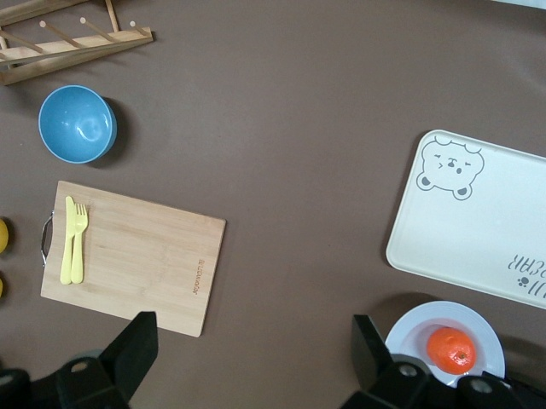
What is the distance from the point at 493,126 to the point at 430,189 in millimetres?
158

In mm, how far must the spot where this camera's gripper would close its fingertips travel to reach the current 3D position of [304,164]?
477

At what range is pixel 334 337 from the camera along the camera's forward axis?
646 millimetres

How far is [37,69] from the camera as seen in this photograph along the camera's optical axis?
0.605 meters

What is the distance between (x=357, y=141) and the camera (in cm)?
60.7

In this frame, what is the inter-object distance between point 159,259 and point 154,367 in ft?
0.758

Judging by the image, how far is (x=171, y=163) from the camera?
62.6 centimetres

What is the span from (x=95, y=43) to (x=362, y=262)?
623 mm

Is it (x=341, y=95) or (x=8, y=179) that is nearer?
(x=341, y=95)

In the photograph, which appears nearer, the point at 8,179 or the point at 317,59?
the point at 317,59

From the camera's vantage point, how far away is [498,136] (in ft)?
1.946

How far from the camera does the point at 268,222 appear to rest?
629mm

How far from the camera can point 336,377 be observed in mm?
654

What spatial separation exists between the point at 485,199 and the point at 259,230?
419 millimetres

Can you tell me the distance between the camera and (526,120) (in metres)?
0.588

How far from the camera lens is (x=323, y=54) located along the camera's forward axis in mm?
594

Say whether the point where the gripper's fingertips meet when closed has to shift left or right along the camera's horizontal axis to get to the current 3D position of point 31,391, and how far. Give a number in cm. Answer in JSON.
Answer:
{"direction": "left", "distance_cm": 6.5}

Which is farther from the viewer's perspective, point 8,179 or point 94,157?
point 8,179

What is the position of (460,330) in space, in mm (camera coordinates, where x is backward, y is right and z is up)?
(-605, 340, -225)

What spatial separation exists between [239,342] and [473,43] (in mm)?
705

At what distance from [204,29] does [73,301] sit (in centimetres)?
58.2

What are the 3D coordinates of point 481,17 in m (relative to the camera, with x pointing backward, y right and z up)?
(-0.575, 0.361, 0.335)

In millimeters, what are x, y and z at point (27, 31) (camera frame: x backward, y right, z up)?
(-616, -465, 331)

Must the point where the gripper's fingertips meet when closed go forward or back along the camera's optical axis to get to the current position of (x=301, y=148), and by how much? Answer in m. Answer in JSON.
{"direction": "forward", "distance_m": 0.448}

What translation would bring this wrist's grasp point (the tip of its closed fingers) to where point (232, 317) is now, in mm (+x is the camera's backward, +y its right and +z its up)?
(-486, -75, -153)
